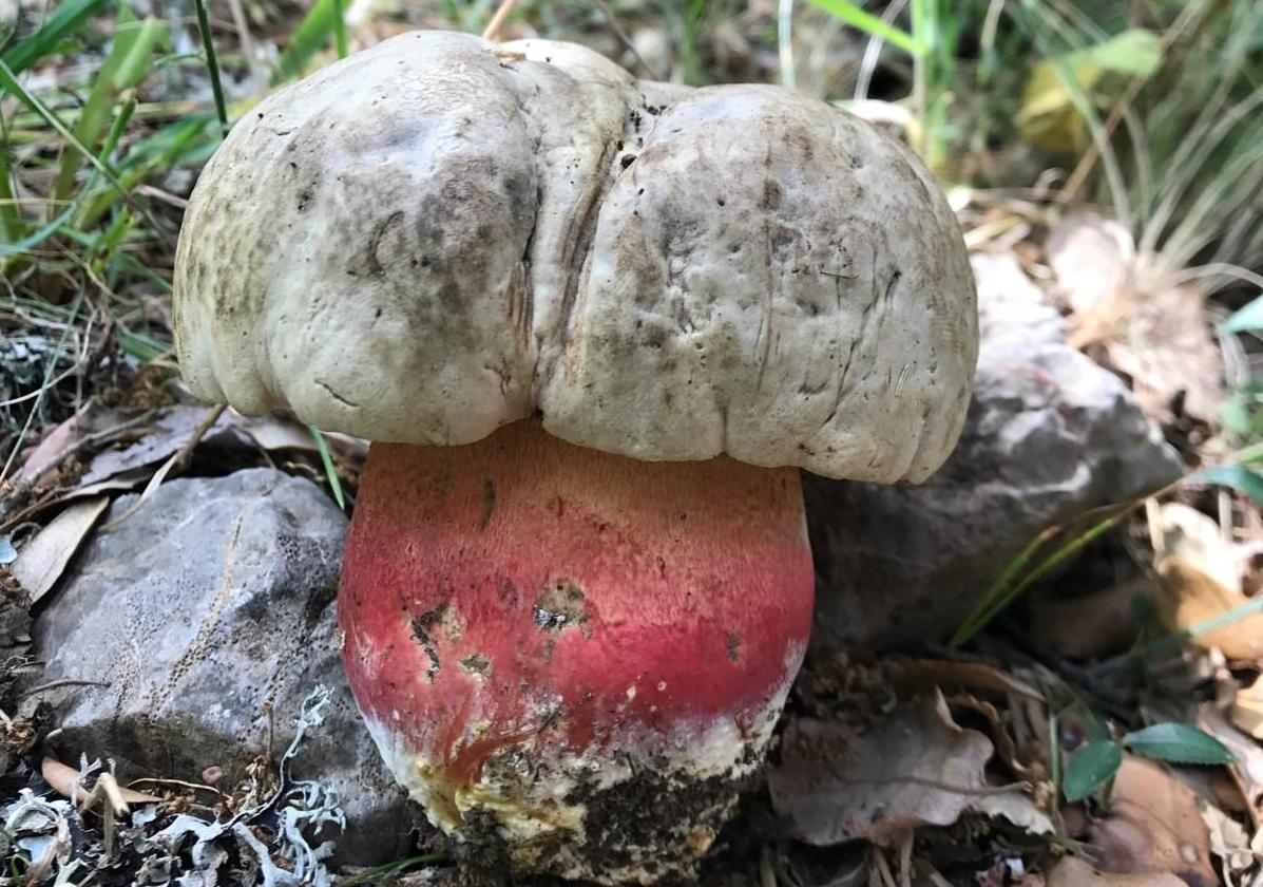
Depth comparison of the brown fallen leaf at (890, 776) and the rock at (987, 479): the farther is the rock.
From the viewpoint of this photo, the green plant leaf at (1179, 744) is 25 centimeters away.
The estimate for the length of the green plant leaf at (1179, 744) is 2 centimeters.
The span of the twig at (171, 465) along its longest direction is 3 centimeters.
